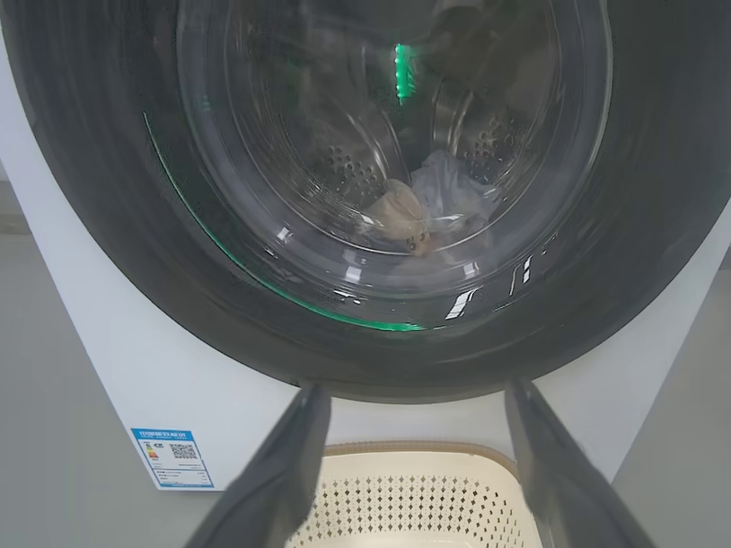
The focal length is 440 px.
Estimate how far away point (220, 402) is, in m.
0.436
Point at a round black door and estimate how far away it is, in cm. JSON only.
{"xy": [647, 225], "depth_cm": 31.1}
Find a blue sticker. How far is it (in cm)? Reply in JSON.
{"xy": [171, 457], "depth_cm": 48.2}
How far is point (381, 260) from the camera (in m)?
0.405
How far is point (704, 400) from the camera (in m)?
0.743
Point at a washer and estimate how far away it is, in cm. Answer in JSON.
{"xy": [153, 377], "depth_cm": 41.5}
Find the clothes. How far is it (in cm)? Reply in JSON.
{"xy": [431, 202], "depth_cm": 40.0}
